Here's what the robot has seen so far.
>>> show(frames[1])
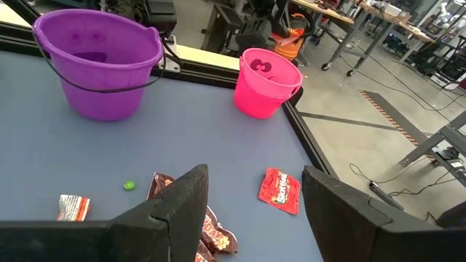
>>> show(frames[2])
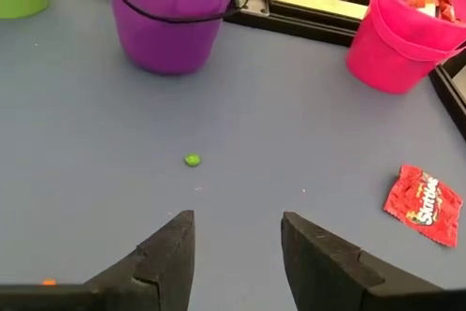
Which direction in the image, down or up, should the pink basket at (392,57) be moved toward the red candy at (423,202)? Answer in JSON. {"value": "down"}
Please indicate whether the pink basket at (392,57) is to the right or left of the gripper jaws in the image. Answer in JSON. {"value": "right"}
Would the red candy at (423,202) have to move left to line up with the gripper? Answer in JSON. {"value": true}
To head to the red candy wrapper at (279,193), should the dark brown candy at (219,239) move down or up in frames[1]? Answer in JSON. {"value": "up"}
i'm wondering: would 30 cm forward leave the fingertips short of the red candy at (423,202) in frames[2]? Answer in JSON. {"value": false}
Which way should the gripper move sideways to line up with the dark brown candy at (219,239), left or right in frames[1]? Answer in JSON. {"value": "left"}
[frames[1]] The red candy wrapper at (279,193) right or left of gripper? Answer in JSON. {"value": "right"}
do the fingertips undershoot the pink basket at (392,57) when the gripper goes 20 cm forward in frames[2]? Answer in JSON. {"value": true}
